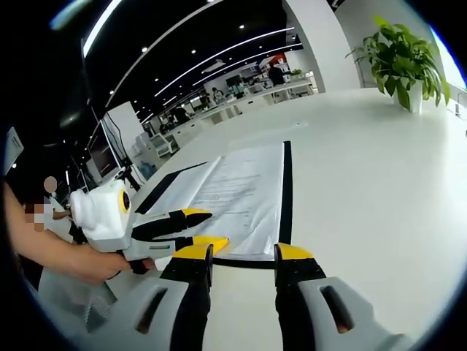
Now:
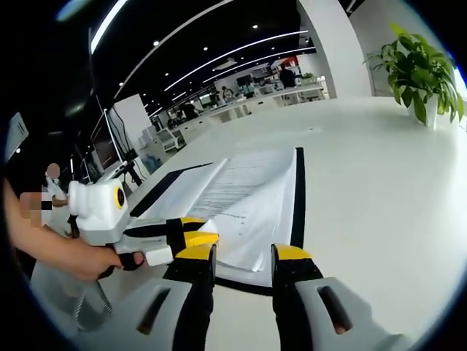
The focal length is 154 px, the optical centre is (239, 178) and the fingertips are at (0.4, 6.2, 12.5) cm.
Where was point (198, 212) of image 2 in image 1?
[198, 205]
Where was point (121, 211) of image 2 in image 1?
[127, 215]
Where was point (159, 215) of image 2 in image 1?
[161, 212]
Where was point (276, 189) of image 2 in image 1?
[267, 180]
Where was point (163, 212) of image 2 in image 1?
[164, 210]
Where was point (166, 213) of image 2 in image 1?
[167, 211]
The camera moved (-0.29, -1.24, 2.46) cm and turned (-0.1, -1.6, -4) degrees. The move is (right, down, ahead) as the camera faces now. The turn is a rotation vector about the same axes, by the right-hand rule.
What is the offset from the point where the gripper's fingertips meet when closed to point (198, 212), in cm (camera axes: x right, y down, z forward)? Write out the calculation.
Same point in image 1: (198, 205)
Lens distortion: small
Corrected for the turn = (198, 205) rotated by (0.1, 1.6, 4) degrees = (201, 202)
Parallax in y = 202 − 212 = -10 px
Pixels from centre = 202 − 178 = 24 px
Depth = (focal length × move down − pixels from centre × move ahead) / parallax = (154 × (-1.24) − 24 × 2.46) / (-10) = (-190.96 − 59.04) / (-10) = -250 / (-10) = 25.0 cm
Right of the camera ≈ -6.9 cm
Down from the camera ≈ 5.6 cm
Offset = (right, down, depth) − fingertips = (-6.9, 5.6, 25.0) − (0.4, 6.2, 12.5) = (-7.3, -0.6, 12.5) cm
Would the fingertips close on that exact spot? no
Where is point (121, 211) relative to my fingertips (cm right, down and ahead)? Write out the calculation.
Same point in image 1: (127, 215)
Lens distortion: too large to triangulate
Depth ≈ 14.4 cm
Right of the camera ≈ -14.4 cm
Down from the camera ≈ 4.0 cm
Offset = (right, down, depth) − fingertips = (-14.4, 4.0, 14.4) − (0.4, 6.2, 12.5) = (-14.8, -2.2, 1.9) cm
Would the fingertips close on that exact spot? no
